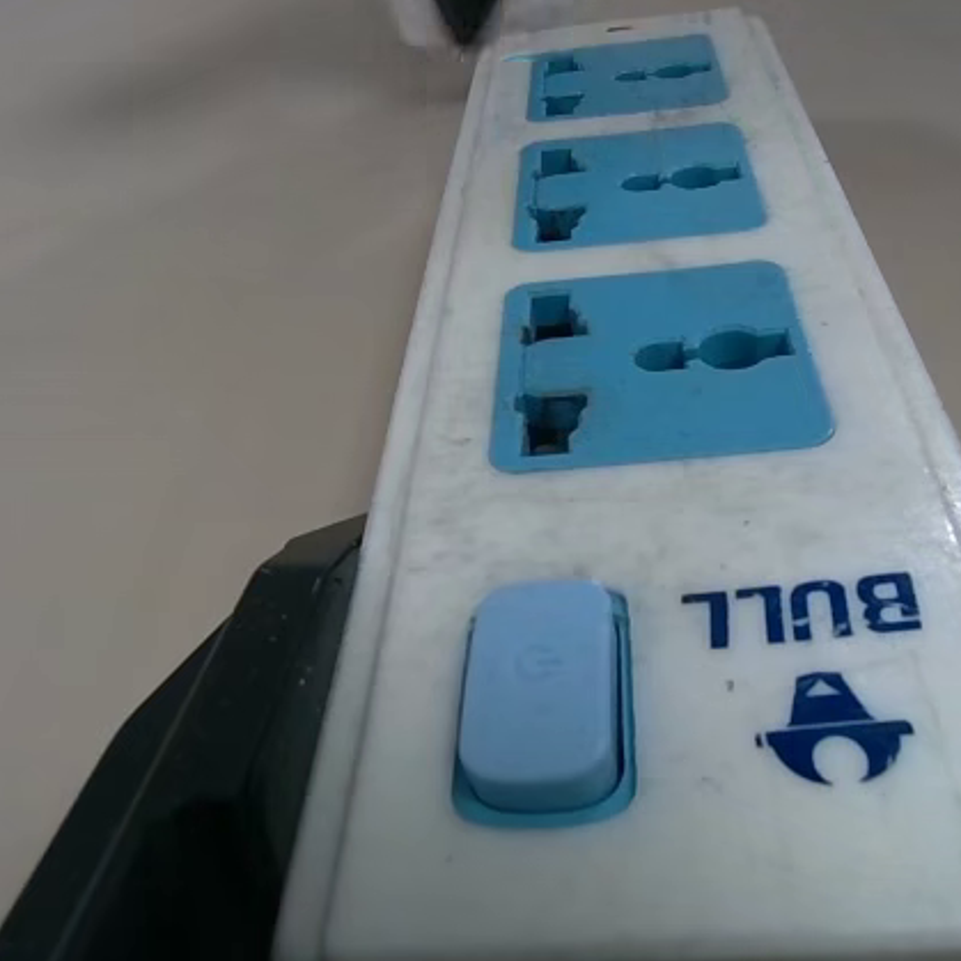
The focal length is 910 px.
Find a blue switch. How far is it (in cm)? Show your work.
Pixel: (544, 696)
Endpoints: (543, 581), (543, 824)
Apparent size = 824 - 581 = 243 px
Actual size ≈ 1.8 cm
Depth = focal length · actual size / apparent size = 910 · 1.8 / 243 = 6.7 cm
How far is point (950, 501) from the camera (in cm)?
7.5
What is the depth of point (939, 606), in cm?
6.8
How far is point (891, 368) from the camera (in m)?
0.089
